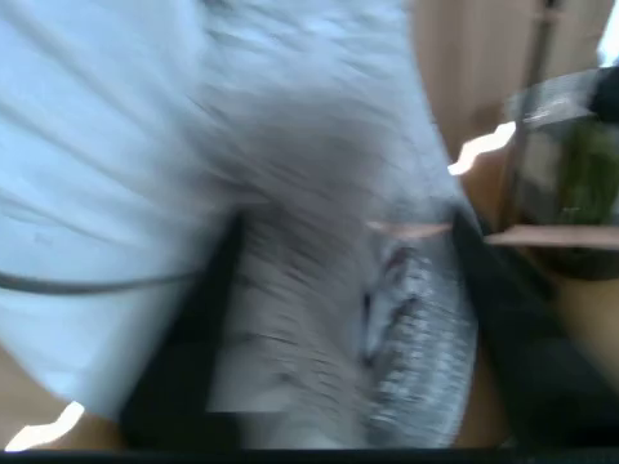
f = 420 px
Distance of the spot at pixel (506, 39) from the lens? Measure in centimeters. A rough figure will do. 112 centimeters
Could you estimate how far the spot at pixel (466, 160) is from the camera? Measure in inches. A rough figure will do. 55 inches
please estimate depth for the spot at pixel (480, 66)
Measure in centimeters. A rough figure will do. 114 centimeters
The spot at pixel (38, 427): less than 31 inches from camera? No
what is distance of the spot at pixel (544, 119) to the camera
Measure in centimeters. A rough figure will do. 101 centimeters
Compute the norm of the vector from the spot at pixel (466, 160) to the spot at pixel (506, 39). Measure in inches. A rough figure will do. 15 inches
